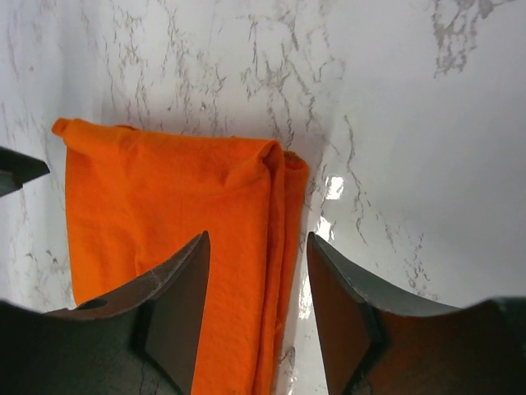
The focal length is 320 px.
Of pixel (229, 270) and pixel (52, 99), pixel (52, 99) is lower.
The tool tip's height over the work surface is 2.1 in.
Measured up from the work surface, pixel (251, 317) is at 0.9 in.
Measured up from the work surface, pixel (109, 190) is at 1.2 in.
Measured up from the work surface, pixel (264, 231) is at 1.0 in.
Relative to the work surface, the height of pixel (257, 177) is 1.3 in.
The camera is 6.8 in above the work surface.
